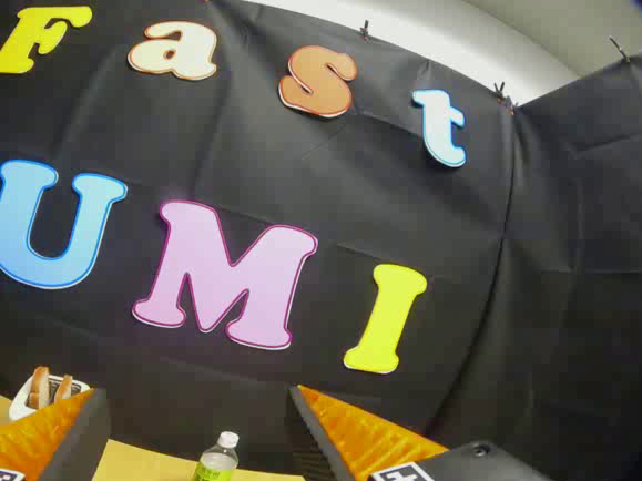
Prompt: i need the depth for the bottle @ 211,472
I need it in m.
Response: 0.408 meters

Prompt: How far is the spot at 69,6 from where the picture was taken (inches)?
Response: 24.9 inches

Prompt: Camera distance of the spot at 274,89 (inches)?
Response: 31.0 inches

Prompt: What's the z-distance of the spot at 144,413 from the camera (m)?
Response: 0.635 meters

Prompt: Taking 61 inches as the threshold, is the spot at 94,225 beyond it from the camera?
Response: nope

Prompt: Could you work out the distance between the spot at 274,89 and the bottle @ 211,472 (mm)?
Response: 881 millimeters

